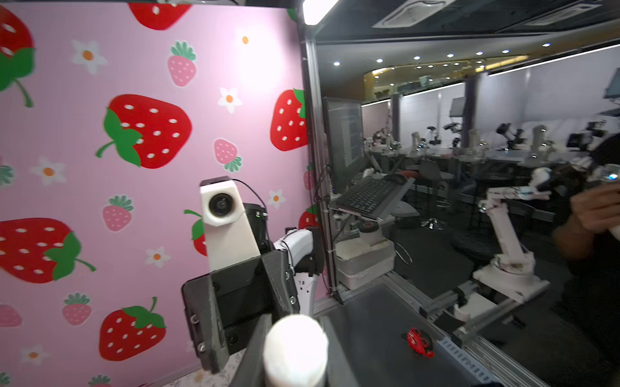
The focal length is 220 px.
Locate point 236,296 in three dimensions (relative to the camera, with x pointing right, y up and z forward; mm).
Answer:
(-63, -85, 206)

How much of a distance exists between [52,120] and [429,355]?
106.7 centimetres

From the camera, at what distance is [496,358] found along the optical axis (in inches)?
22.20

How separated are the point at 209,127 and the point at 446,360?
867 millimetres

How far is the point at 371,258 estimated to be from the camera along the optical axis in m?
0.885

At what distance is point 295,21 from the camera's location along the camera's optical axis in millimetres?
602

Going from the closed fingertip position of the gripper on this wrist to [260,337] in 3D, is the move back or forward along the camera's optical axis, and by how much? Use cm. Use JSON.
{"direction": "back", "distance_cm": 2.2}

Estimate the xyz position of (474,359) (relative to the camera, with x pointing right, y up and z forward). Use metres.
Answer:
(0.456, -0.393, 0.571)

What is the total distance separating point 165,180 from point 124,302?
13.82 inches

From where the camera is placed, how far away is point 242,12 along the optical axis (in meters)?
0.550

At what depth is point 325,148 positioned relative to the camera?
0.698 metres

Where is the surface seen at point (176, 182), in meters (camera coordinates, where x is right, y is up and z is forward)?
(-0.341, 0.048, 0.586)

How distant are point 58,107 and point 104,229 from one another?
0.898ft

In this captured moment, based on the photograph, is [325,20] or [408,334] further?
[408,334]

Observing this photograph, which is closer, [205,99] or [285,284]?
[285,284]

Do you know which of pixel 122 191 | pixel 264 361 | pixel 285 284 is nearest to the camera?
pixel 264 361

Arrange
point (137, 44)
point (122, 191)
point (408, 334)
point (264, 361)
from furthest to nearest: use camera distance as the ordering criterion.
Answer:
1. point (408, 334)
2. point (122, 191)
3. point (137, 44)
4. point (264, 361)

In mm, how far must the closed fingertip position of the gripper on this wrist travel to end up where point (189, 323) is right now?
131

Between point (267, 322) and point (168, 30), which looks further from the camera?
point (168, 30)

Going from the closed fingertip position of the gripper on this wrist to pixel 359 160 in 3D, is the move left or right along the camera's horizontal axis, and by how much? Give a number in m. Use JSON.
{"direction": "right", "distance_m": 0.206}

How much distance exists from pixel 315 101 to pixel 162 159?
447 mm

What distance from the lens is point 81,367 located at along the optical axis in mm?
608

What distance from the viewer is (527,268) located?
70.2 cm

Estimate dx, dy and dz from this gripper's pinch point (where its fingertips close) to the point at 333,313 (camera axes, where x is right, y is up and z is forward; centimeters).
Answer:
(11.2, -33.4, 69.2)

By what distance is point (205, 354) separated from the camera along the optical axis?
6.04 inches

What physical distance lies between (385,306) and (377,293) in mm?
64

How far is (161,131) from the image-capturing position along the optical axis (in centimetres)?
54.7
